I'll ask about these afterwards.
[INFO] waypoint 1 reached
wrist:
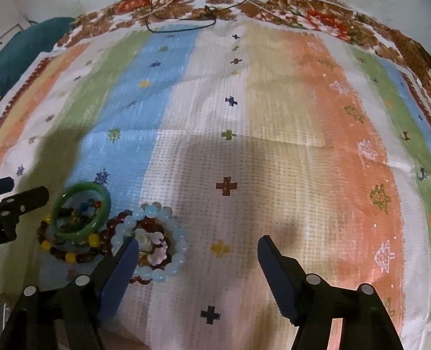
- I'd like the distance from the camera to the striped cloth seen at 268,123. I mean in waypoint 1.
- About 22.7 cm.
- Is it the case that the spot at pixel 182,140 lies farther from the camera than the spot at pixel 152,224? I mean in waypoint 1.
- Yes.
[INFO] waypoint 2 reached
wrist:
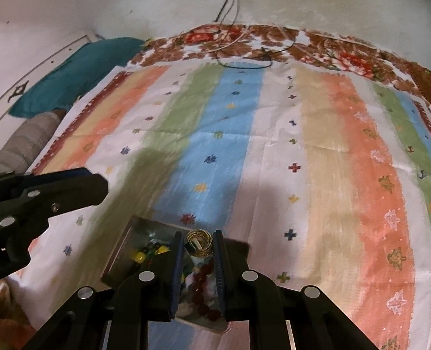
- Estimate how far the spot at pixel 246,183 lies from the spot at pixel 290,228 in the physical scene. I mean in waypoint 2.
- About 9.7 cm.
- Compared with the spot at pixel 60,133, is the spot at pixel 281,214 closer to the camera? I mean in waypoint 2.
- Yes.
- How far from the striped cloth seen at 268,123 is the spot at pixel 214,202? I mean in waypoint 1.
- About 11.5 cm.
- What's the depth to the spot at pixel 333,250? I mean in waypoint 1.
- About 15.8 cm.
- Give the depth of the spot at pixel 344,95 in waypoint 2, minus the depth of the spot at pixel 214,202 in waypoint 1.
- 26.3 cm.
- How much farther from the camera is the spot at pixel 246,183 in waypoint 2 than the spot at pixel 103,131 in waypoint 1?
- 7.0 cm.
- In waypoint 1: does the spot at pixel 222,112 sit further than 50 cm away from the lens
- No.
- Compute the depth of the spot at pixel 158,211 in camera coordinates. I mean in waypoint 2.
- About 29.1 cm.
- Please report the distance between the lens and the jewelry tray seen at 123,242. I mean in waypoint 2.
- About 20.3 cm.
